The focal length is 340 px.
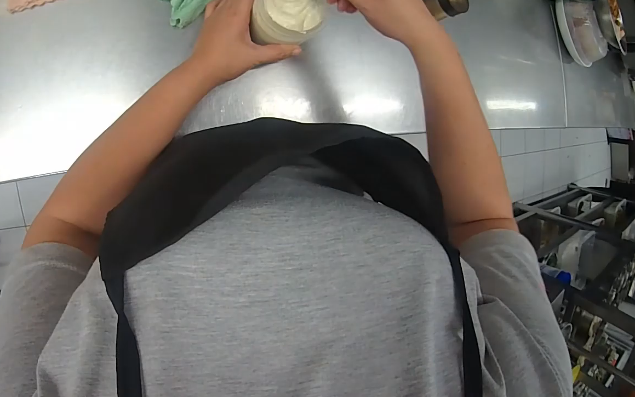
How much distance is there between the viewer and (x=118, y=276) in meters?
0.131

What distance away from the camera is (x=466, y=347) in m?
0.160

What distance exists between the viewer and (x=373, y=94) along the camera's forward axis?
1.412 ft

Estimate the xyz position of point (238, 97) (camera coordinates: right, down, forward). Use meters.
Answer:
(-0.089, -0.118, 0.373)

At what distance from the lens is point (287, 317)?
0.504 ft

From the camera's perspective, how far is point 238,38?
30.7 centimetres

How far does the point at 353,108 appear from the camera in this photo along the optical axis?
427 millimetres

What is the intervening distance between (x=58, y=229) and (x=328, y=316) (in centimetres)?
20.5

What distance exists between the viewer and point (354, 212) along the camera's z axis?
194mm

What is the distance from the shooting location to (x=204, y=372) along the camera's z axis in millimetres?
125

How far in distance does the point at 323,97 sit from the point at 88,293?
0.357m

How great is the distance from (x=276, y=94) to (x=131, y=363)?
13.49 inches

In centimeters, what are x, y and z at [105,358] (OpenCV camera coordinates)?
(-8.7, 7.2, 11.2)

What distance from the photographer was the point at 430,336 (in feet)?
0.512

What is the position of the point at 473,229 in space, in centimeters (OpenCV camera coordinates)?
(14.9, 2.9, 29.3)
